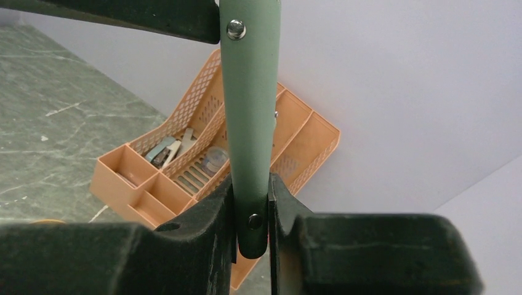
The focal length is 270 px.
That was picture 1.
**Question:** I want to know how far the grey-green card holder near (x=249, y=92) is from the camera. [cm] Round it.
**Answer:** It's about 10 centimeters away.

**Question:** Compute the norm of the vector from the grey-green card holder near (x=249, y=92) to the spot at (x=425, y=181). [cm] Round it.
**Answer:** About 71 centimeters, straight-line.

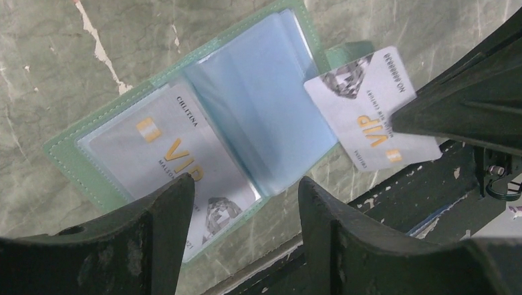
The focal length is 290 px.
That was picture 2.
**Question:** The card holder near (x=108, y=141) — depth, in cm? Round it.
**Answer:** Somewhere near 13 centimeters.

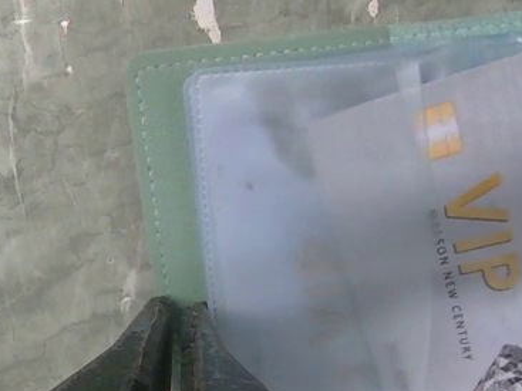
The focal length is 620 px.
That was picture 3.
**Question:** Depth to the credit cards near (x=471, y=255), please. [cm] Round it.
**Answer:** Maybe 15 centimeters.

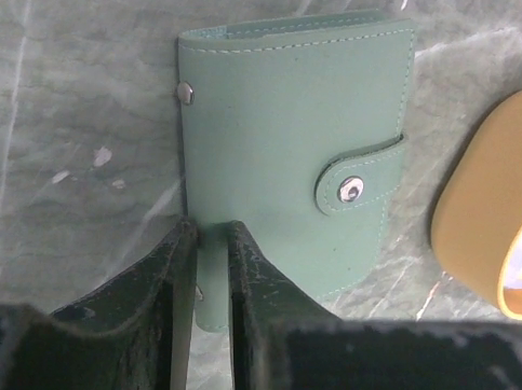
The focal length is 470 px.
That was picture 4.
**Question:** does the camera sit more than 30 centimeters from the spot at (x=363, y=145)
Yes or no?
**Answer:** No

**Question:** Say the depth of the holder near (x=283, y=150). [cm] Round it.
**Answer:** 14 centimeters or so.

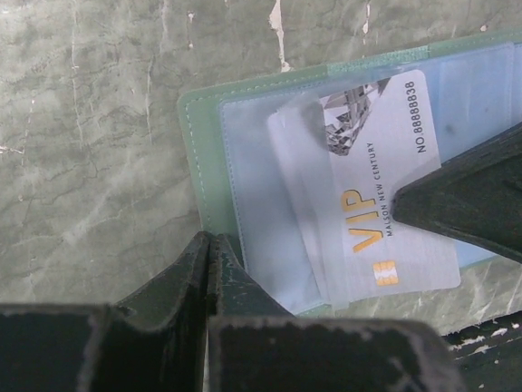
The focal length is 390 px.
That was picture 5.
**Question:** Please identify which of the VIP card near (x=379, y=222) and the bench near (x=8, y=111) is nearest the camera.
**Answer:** The bench is nearer the lens.

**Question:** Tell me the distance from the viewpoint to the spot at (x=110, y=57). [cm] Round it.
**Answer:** It's about 12 centimeters away.

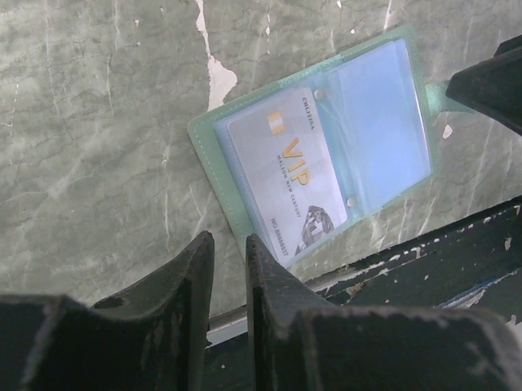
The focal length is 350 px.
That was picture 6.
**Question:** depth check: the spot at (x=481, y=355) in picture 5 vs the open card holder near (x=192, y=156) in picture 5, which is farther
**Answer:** Looks like the spot at (x=481, y=355) in picture 5.

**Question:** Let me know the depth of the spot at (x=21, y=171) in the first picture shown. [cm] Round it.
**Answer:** Approximately 45 centimeters.

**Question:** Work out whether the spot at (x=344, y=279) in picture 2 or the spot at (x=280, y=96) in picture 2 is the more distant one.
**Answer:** The spot at (x=280, y=96) in picture 2, it's more distant.

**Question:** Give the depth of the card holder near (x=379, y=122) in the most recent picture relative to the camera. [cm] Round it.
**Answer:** It's roughly 22 centimeters from the lens.

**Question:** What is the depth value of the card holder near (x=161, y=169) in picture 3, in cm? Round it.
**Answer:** Maybe 14 centimeters.

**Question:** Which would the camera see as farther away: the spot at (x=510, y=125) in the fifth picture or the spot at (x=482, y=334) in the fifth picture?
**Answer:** The spot at (x=482, y=334) in the fifth picture, by depth.

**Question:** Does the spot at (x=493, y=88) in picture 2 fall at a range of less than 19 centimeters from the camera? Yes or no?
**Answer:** Yes

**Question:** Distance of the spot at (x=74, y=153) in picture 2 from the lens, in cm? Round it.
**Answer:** The spot at (x=74, y=153) in picture 2 sits about 14 centimeters away.

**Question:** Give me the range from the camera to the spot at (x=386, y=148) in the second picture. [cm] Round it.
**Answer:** I'd estimate 19 centimeters.

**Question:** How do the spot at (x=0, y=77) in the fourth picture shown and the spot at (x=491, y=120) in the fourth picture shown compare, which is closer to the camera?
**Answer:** I'd say the spot at (x=0, y=77) in the fourth picture shown.

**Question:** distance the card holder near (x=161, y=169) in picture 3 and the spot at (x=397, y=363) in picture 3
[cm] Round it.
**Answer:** approx 7 centimeters

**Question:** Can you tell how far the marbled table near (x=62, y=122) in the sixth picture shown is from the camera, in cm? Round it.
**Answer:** Roughly 15 centimeters from the viewpoint.

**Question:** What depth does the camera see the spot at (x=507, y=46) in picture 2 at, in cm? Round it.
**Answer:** It's roughly 13 centimeters from the lens.

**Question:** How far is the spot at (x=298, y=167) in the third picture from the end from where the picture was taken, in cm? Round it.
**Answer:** 14 centimeters or so.

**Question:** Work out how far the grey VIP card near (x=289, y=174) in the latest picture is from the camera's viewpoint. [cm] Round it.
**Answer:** Around 20 centimeters.

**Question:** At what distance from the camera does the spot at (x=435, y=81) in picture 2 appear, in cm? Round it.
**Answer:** It's 15 centimeters away.

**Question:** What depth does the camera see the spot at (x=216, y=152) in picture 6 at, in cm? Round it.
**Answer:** 19 centimeters, roughly.

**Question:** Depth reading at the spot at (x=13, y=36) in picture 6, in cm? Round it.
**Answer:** Somewhere near 14 centimeters.

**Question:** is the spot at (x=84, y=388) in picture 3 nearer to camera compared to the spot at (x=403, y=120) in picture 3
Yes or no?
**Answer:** Yes

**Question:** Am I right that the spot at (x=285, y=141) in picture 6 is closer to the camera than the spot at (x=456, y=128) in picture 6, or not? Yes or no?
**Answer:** Yes

